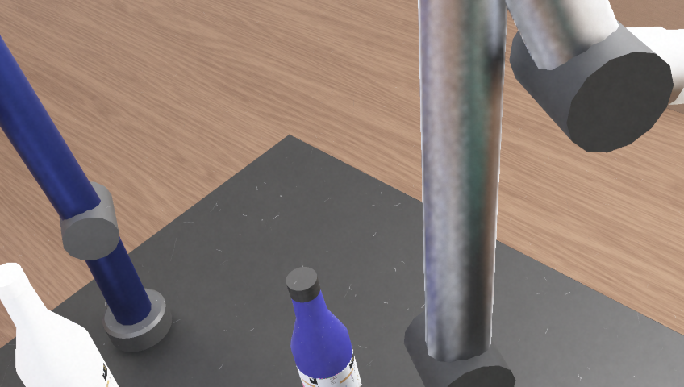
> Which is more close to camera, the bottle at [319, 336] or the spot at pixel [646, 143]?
the bottle at [319, 336]
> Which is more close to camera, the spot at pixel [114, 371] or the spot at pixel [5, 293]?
the spot at pixel [5, 293]
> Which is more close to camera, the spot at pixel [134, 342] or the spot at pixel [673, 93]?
the spot at pixel [673, 93]
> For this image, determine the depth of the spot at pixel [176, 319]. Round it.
approximately 114 cm
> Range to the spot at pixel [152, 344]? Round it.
approximately 111 cm
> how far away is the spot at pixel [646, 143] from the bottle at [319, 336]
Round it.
approximately 168 cm
